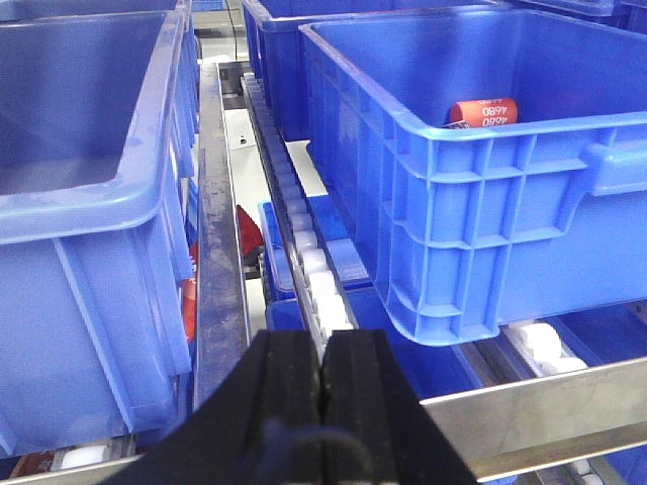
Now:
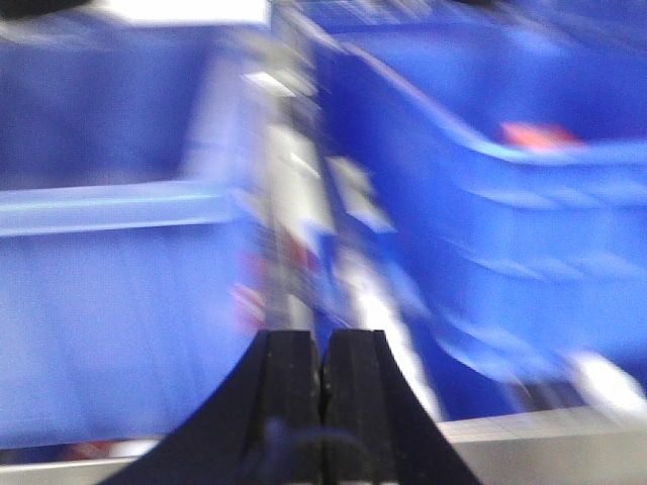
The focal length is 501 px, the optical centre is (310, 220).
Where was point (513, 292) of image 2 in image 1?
[457, 268]
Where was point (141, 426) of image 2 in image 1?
[86, 432]
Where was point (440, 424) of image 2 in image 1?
hidden
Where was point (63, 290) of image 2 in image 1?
out of view
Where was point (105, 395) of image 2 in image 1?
[45, 405]
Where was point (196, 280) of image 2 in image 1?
[137, 281]
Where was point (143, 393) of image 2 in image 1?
[86, 399]
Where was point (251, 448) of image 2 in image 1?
on the gripper
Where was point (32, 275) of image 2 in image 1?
out of view
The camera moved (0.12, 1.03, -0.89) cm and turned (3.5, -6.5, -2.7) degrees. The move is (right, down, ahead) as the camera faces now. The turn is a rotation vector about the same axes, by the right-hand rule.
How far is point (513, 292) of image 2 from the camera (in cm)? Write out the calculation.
Same point in image 1: (457, 268)
Lens distortion: small
Corrected for the turn = (457, 268) rotated by (-3.5, 6.5, 2.7) degrees = (519, 310)
Shift in y = 310 − 292 = 18 px
Pixels from centre = 310 − 220 = 90 px
Depth = (focal length × move down − pixels from centre × move ahead) / shift = (501 × 1.03 − 90 × (-0.89)) / 18 = (516.03 − (-80.1)) / 18 = 596.13 / 18 = 33.1 cm
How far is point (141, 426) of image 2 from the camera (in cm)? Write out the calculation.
Same point in image 1: (86, 432)
Lens distortion: small
Corrected for the turn = (86, 432) rotated by (-3.5, 6.5, 2.7) degrees = (136, 449)
Shift in y = 449 − 426 = 23 px
Pixels from centre = 449 − 220 = 229 px
Depth = (focal length × move down − pixels from centre × move ahead) / shift = (501 × 1.03 − 229 × (-0.89)) / 23 = (516.03 − (-203.81)) / 23 = 719.84 / 23 = 31.3 cm
